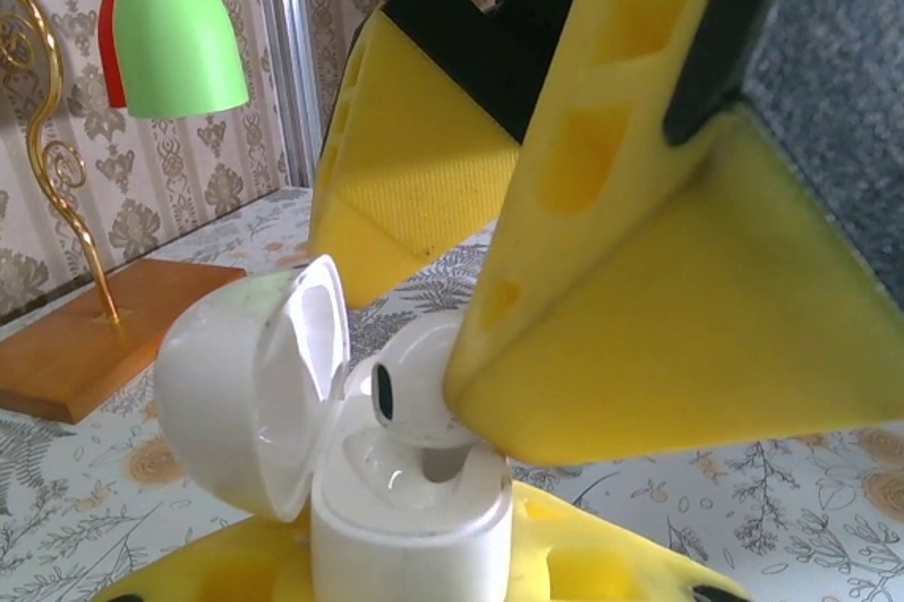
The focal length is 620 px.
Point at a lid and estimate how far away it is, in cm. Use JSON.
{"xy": [252, 362], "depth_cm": 5.8}
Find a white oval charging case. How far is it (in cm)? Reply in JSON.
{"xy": [269, 422], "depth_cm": 5.9}
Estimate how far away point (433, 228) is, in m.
0.146
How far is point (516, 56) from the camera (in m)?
0.145
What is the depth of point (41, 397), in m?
0.406
